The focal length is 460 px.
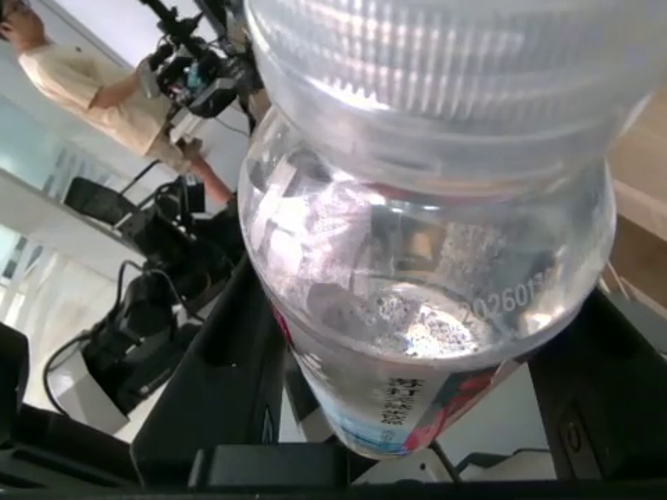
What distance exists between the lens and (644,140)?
646 mm

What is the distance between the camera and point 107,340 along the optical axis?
22.78 inches

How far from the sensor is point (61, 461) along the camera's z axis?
257 mm

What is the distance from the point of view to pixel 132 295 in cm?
55.9

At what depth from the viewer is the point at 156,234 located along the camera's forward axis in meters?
0.54

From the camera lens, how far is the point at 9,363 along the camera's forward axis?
226mm

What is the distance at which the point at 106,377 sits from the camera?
0.59m

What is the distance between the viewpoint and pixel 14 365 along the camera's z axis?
0.749 ft
